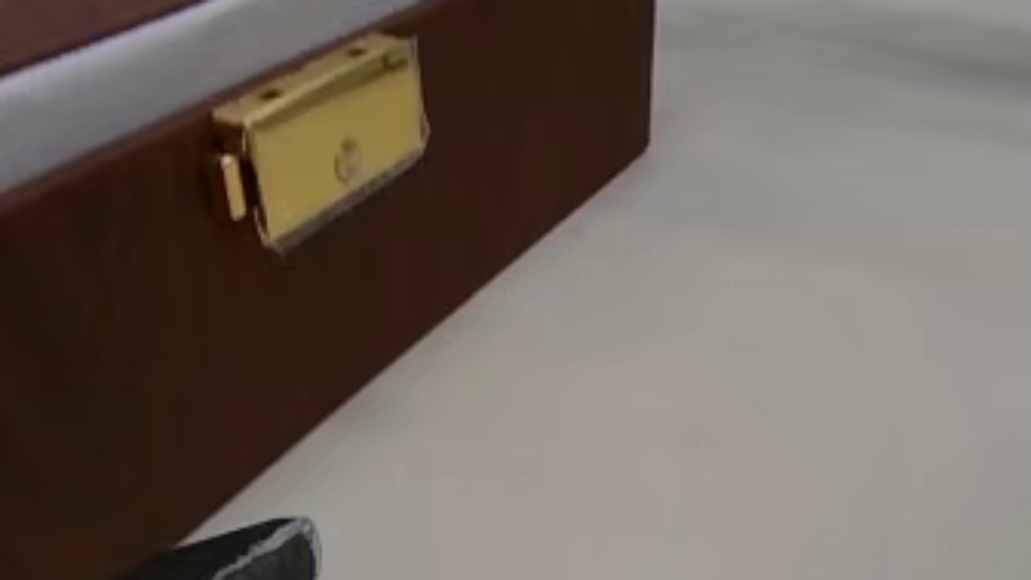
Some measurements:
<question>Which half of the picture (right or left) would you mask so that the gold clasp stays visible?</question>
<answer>right</answer>
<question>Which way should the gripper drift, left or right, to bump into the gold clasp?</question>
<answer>left</answer>
